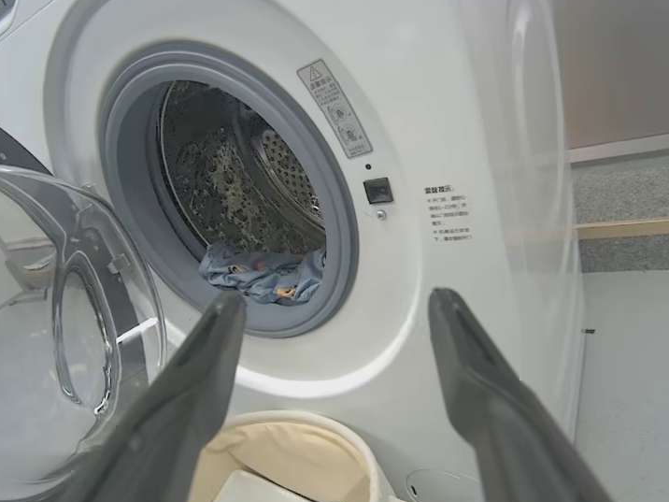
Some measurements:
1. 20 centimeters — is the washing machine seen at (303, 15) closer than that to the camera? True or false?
False.
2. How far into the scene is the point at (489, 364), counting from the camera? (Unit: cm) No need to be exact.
8
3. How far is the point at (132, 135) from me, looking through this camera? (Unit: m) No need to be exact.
0.53
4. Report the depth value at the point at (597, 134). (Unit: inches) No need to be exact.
43
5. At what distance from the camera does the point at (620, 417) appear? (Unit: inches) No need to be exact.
26
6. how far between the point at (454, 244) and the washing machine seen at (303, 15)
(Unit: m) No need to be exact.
0.20
